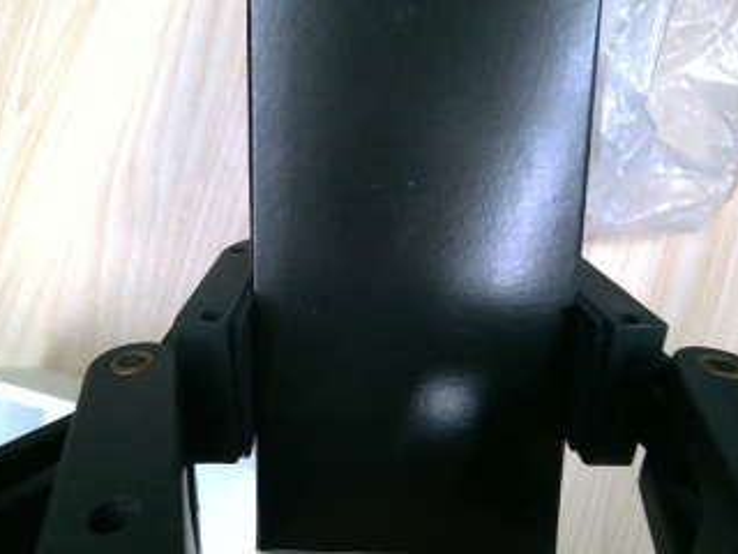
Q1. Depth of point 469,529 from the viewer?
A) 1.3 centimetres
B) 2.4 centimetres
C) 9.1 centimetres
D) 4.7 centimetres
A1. C

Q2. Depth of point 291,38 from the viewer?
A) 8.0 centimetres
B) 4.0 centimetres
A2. A

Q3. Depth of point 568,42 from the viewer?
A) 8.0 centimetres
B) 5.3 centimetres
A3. A

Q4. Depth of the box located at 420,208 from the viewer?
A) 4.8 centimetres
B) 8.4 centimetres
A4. B

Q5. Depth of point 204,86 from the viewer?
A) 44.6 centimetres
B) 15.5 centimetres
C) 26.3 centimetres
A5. C

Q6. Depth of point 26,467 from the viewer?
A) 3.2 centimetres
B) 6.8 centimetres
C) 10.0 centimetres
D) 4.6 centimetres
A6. B

